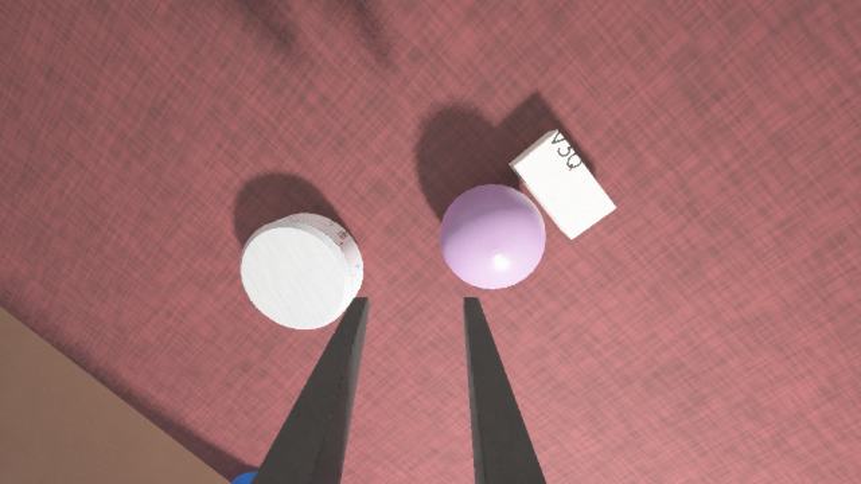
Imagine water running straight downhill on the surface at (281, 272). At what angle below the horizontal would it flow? 0°
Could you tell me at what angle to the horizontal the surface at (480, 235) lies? 21°
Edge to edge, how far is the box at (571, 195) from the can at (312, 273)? 13 cm
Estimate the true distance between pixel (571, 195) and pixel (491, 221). 6 cm
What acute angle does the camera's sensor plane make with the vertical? 73°
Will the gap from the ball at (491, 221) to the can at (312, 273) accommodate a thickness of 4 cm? Yes
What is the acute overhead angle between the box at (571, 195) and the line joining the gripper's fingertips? 50°
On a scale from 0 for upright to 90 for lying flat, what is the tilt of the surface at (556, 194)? 90°
